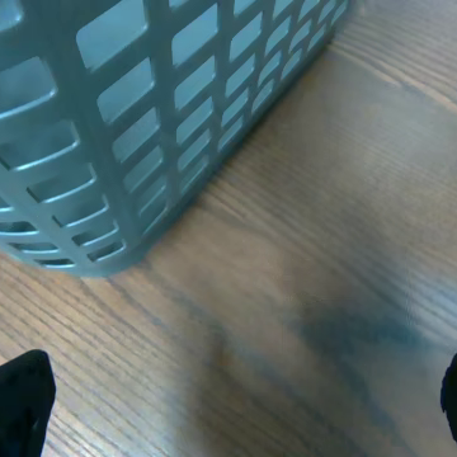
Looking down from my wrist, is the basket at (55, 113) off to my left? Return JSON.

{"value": true}

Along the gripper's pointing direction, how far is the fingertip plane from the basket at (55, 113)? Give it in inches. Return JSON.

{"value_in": 1.8}

